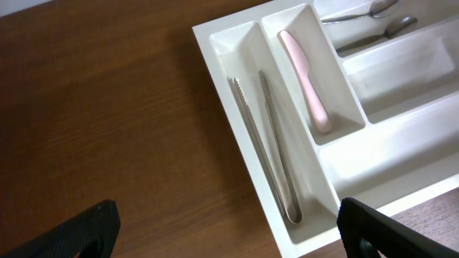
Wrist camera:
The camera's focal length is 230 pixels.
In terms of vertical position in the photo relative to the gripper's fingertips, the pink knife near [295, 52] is further up.
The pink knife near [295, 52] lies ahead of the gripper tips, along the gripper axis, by 0.317m.
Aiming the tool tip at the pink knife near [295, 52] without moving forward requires 0.105m to the right and 0.019m up.
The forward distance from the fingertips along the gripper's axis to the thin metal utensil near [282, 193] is 0.196m.
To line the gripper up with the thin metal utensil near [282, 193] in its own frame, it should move 0.078m to the right and 0.163m down.
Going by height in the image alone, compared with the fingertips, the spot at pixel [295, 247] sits lower.
